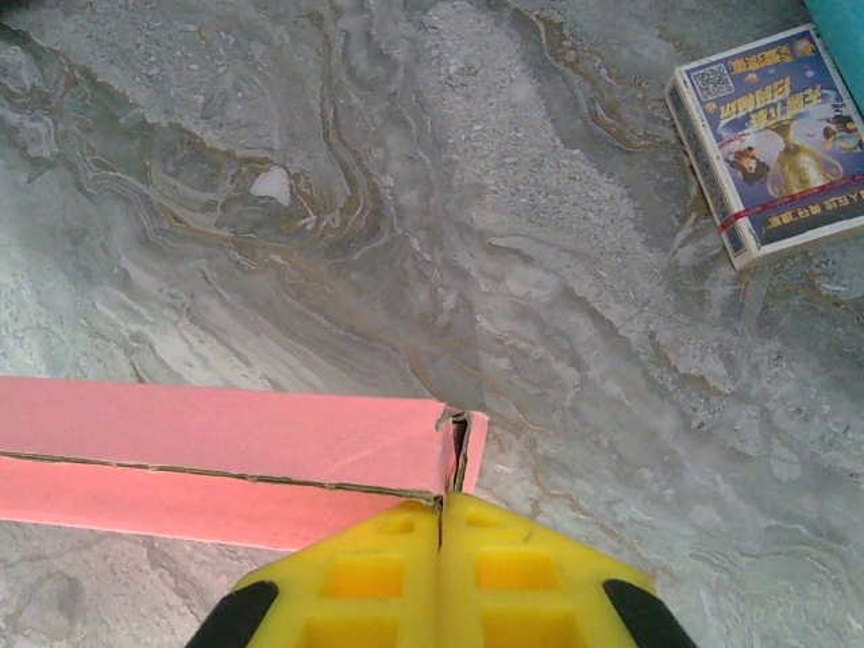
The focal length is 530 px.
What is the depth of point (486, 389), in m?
0.230
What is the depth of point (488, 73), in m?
0.252
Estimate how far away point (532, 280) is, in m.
0.235
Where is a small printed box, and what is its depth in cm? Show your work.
Position in the image: (766, 115)
Edge pixels: (743, 45), (808, 244)
Span in pixels = √((808 - 743)² + (244 - 45)²) = 209 px
True span ≈ 8.9 cm
Distance from the camera = focal length × true span / span in pixels = 530 × 8.9 / 209 = 22.6 cm
